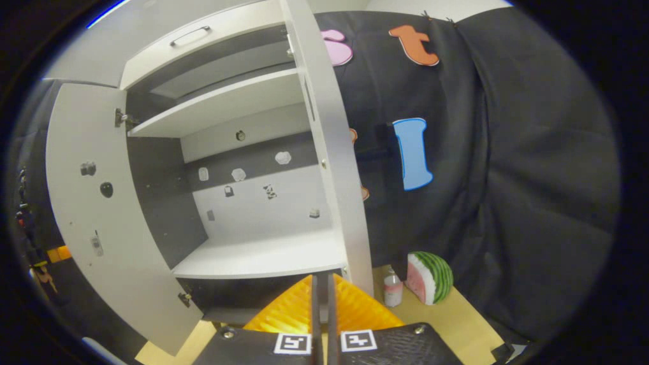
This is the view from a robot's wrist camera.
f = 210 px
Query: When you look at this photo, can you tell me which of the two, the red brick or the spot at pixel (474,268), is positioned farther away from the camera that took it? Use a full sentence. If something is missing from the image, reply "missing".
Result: missing
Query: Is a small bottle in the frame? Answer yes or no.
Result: yes
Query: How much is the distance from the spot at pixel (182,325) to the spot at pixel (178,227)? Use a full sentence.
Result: The real-world distance between the spot at pixel (182,325) and the spot at pixel (178,227) is approximately 33.1 centimetres.
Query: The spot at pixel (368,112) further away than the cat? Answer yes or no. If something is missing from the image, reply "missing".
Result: missing
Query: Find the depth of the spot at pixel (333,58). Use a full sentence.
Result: In this image, the depth of the spot at pixel (333,58) is roughly 59.0 centimetres.
